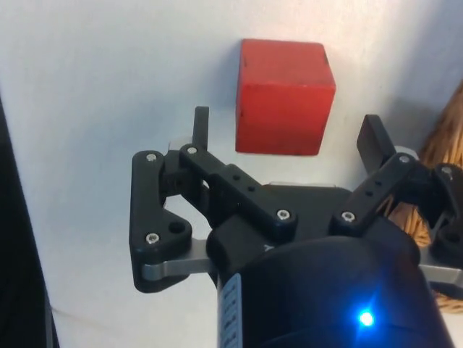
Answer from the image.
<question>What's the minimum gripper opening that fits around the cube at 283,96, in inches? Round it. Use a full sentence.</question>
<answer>The width across the cube at 283,96 works out to 2 in.</answer>
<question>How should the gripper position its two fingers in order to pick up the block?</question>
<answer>On opposite sides, then close gently</answer>
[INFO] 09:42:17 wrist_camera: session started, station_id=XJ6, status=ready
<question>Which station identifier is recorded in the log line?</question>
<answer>XJ6</answer>
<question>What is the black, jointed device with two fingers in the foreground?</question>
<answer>A robotic gripper</answer>
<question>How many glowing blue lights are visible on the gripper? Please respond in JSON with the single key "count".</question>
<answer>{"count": 1}</answer>
